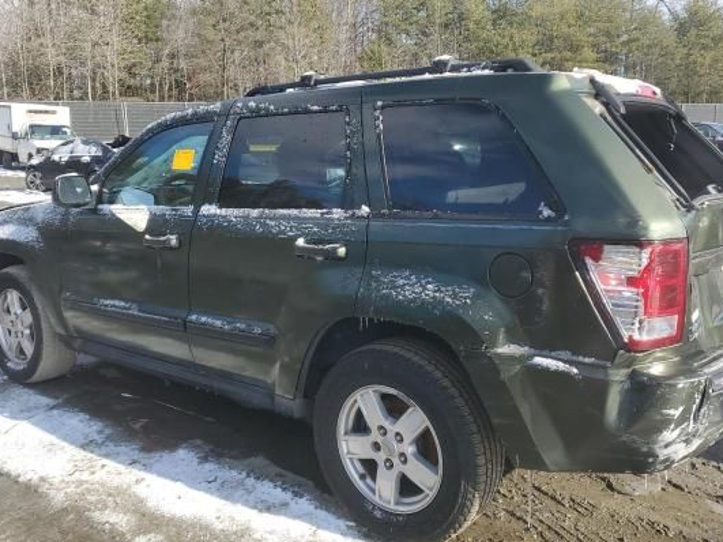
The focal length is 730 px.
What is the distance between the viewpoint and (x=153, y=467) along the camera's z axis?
370 cm

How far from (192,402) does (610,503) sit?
252 cm

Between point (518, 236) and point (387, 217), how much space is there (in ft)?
1.94

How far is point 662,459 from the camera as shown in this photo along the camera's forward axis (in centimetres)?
251

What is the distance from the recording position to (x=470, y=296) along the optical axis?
2.63 meters

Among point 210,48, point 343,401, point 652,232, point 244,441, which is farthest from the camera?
point 210,48

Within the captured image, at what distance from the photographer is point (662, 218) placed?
2.42 m

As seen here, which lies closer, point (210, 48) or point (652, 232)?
point (652, 232)

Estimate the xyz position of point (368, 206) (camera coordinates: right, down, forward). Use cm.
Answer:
(3, -27, 299)

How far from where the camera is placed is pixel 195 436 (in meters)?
4.04

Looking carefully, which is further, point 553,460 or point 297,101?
point 297,101

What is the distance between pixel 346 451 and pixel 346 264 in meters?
0.80

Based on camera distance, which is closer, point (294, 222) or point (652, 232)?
point (652, 232)

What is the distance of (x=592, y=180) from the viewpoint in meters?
2.47

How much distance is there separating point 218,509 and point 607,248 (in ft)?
6.76

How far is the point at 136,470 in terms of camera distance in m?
3.68

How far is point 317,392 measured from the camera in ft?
10.5

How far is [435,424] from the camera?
2.76m

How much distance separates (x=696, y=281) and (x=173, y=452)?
8.83 ft

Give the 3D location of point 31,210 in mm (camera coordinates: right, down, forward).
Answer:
(-2121, -390, 4714)

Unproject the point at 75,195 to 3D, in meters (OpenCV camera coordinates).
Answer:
(-1.65, -0.44, 4.22)

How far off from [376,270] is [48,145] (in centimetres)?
2640

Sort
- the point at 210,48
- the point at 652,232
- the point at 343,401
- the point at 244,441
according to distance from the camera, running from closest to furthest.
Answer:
the point at 652,232, the point at 343,401, the point at 244,441, the point at 210,48
